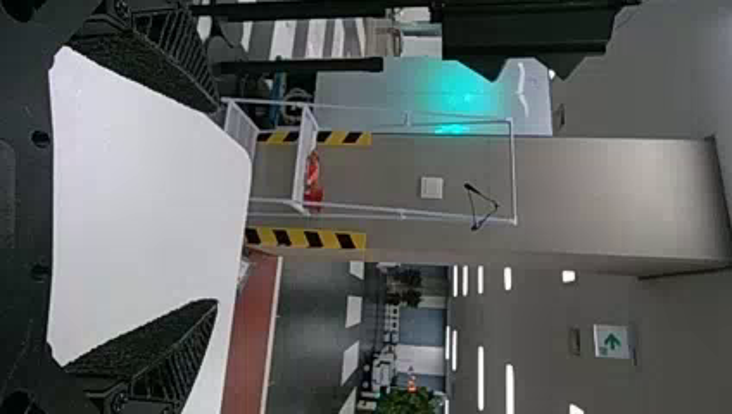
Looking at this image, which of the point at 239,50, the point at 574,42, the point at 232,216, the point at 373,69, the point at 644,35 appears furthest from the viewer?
the point at 644,35

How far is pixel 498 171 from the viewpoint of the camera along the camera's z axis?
2.154m

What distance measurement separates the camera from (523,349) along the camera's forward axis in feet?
17.202

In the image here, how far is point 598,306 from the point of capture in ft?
10.628

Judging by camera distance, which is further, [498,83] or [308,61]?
[498,83]

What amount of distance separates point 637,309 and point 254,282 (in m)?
2.747

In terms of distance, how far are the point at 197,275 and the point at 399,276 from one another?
12.324m

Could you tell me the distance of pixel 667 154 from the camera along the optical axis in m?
2.059

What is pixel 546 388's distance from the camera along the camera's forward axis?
4.320 metres

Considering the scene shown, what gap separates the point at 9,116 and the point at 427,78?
252.7 cm

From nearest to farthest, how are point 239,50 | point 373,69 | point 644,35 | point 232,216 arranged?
point 232,216 < point 373,69 < point 239,50 < point 644,35

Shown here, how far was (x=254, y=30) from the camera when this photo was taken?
2.412 m

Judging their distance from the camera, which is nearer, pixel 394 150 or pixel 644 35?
pixel 394 150

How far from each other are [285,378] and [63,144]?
3.529 meters

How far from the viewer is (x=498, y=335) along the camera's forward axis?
6734 mm

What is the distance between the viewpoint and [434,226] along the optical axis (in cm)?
211.1

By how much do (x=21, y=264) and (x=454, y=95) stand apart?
248.1 centimetres

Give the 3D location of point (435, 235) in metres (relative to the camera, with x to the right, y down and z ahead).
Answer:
(0.391, 0.169, 2.099)

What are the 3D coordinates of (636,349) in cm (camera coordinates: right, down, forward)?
(193.2, 103.2, 264.7)

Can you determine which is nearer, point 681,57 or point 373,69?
point 373,69

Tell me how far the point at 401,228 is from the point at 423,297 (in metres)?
10.616

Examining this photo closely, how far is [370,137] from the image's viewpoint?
231.0cm

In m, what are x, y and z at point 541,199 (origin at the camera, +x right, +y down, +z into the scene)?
(0.975, -0.034, 2.077)
